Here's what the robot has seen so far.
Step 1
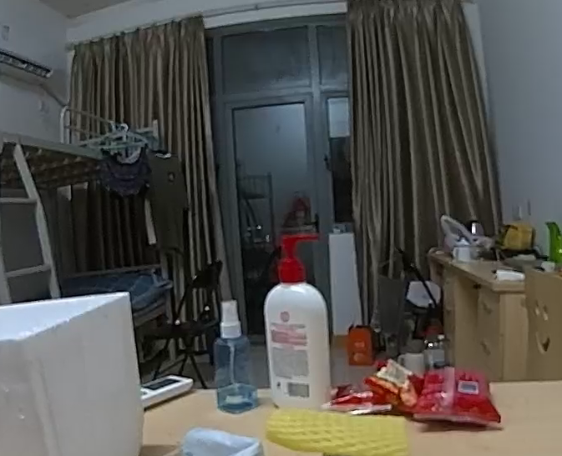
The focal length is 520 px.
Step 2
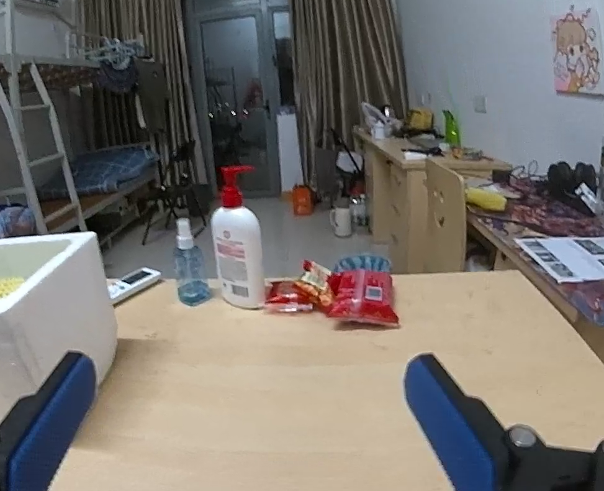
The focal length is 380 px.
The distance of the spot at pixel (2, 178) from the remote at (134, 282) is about 9.2 ft.
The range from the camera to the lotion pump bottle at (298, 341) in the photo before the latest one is 1.8 ft.
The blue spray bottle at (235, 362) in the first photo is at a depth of 1.9 ft.
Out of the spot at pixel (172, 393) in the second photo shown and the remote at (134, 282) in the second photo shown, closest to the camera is the spot at pixel (172, 393) in the second photo shown.
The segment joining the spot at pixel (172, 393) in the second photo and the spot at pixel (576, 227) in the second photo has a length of 3.2 ft.
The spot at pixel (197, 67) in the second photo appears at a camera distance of 11.3 ft.
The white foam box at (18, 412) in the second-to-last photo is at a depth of 0.9 ft.
